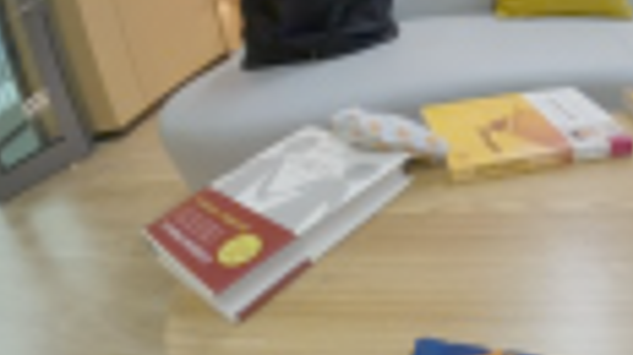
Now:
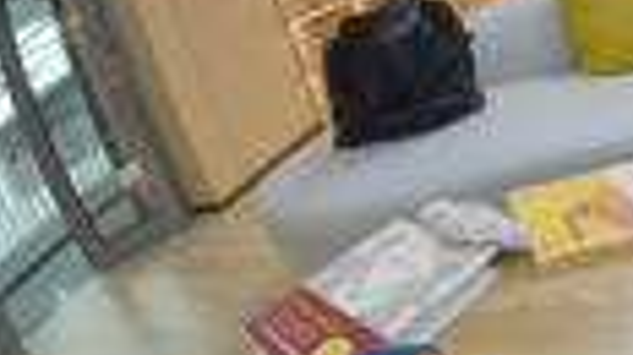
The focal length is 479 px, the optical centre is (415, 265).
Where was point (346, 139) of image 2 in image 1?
[253, 61]
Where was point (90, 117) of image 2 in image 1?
[2, 45]
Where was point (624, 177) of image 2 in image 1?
[542, 102]
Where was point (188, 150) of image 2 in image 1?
[93, 74]
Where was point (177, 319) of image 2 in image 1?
[74, 248]
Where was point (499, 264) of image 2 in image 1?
[412, 171]
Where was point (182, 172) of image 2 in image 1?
[86, 97]
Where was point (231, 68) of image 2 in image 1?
out of view
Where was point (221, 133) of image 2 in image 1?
[127, 58]
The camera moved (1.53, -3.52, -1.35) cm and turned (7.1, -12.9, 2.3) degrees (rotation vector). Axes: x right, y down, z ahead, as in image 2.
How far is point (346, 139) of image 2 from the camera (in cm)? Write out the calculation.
Match in image 1: (253, 61)
Lens distortion: too large to triangulate
Depth ≈ 113.5 cm
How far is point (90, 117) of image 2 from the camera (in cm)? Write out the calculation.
Match in image 1: (2, 45)
Lens distortion: too large to triangulate
Depth ≈ 212.0 cm
